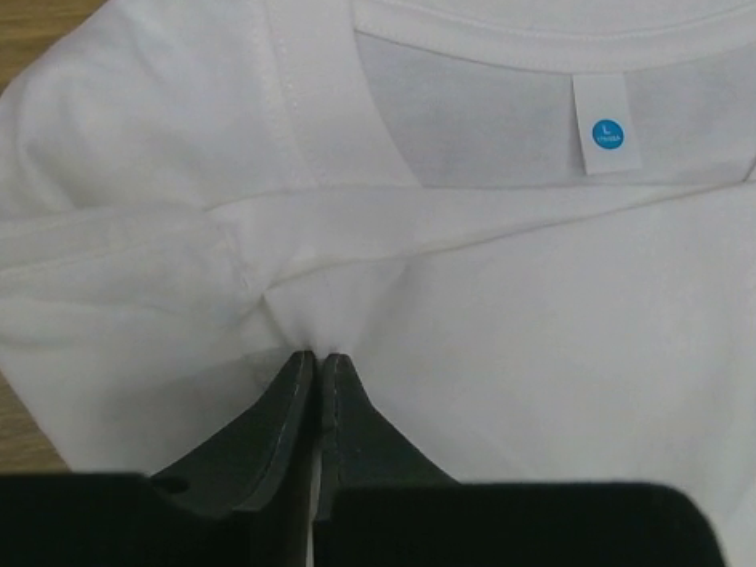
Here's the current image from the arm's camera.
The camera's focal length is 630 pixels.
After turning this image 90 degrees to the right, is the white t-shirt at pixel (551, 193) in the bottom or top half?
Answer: bottom
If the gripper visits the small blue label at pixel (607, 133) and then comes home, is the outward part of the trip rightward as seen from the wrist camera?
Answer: yes
